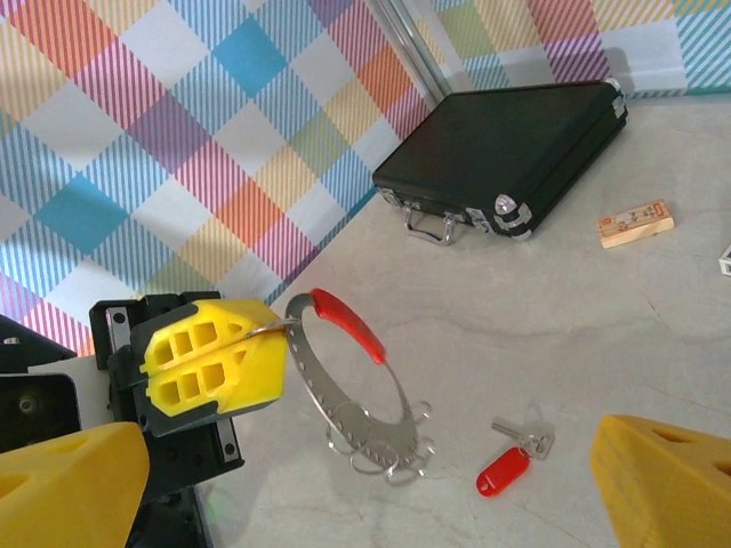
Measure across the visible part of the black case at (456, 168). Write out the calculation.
True size ≈ 30.7 cm
Endpoints: (374, 176), (596, 156)
Size in pixels = √((596 - 374)² + (176 - 156)²) = 223 px
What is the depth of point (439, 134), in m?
0.655
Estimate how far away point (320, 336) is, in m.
0.619
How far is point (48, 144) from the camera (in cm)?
60.9
